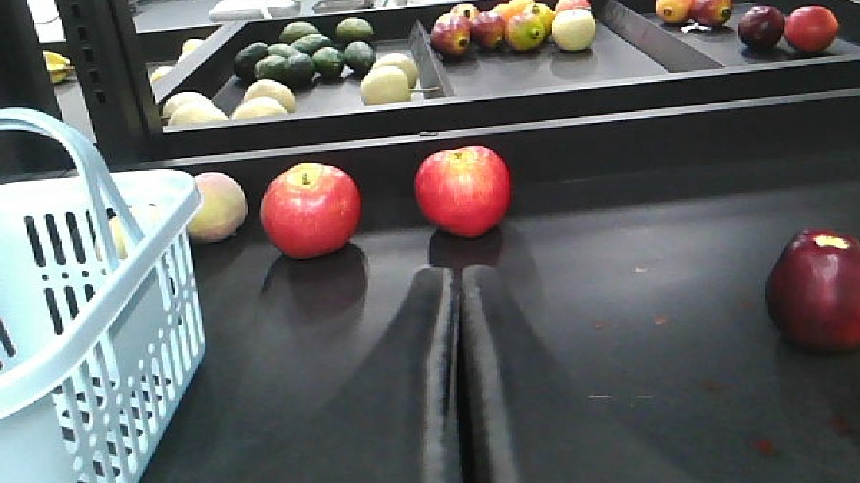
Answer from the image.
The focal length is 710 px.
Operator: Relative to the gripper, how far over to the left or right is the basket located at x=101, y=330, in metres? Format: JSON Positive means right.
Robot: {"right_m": -0.187}
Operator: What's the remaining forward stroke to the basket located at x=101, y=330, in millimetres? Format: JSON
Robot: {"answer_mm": 223}
